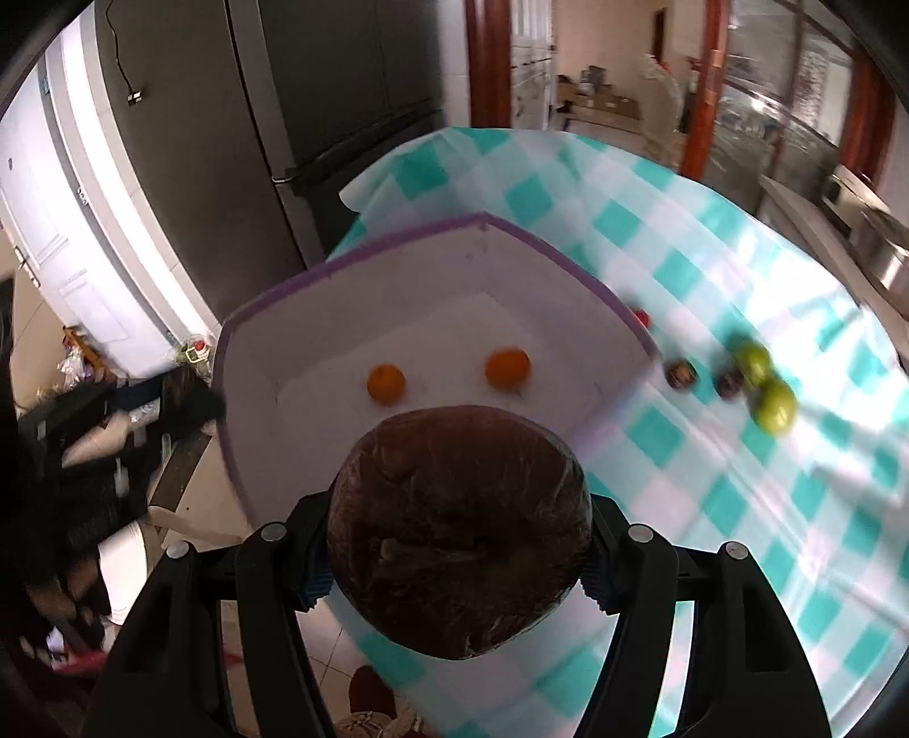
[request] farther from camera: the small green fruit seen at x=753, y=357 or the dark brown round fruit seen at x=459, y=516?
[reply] small green fruit
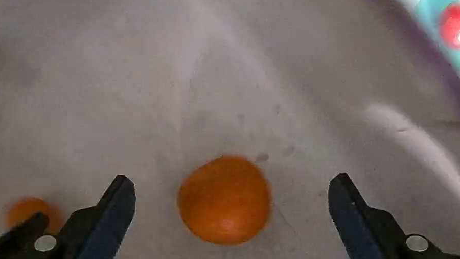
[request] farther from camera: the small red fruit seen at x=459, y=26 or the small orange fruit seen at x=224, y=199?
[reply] small red fruit
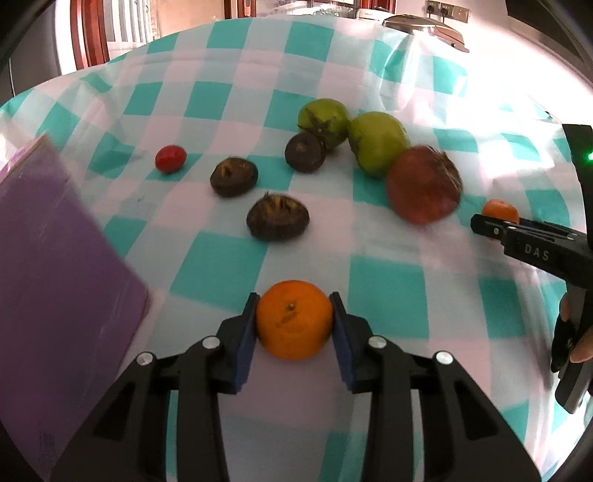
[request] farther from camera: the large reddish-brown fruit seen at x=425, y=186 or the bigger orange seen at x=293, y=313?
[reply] large reddish-brown fruit
